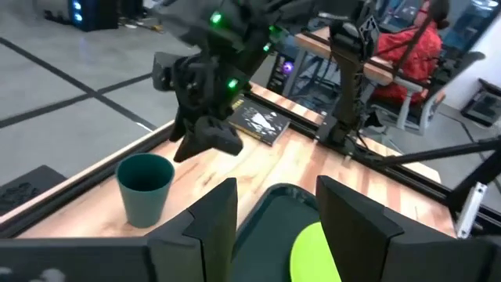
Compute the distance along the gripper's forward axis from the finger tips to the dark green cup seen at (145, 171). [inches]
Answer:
~10.8 inches
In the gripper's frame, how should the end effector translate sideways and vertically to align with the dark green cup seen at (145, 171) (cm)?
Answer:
left: 18.7 centimeters, down: 12.8 centimeters
